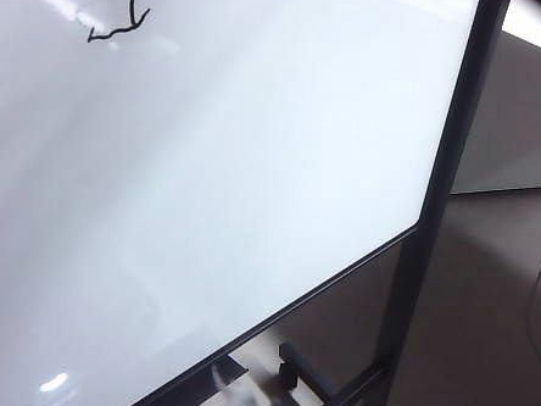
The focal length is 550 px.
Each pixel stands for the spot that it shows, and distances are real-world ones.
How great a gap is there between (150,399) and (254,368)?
88.6 centimetres

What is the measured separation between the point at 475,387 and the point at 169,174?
1195mm

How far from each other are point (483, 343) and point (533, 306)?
0.710 ft

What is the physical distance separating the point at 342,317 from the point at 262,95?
1.175m

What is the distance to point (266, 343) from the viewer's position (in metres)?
1.445

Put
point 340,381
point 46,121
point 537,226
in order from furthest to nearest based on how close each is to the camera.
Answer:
1. point 537,226
2. point 340,381
3. point 46,121

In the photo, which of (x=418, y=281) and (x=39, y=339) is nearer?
(x=39, y=339)

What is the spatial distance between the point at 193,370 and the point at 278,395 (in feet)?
2.732

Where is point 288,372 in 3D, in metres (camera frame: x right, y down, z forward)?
(0.043, 0.404, 1.322)

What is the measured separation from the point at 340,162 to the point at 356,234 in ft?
0.422

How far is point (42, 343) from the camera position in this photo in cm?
41.0

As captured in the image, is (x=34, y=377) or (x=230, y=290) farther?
(x=230, y=290)

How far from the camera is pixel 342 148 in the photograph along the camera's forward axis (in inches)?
20.50

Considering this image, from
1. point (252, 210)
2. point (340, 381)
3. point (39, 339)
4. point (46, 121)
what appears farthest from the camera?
point (340, 381)

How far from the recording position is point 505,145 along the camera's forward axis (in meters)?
1.783

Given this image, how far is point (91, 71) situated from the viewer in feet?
1.056

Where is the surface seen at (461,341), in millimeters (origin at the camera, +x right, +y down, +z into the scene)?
(504, 368, 1435)

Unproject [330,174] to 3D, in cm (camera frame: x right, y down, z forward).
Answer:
(5.8, -2.7, 53.1)

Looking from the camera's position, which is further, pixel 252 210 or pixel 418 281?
pixel 418 281

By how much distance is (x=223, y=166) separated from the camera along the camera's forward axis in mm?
431

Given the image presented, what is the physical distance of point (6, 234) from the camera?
34.5 cm

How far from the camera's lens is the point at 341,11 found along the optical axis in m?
0.422

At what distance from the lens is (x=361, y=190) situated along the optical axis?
585mm
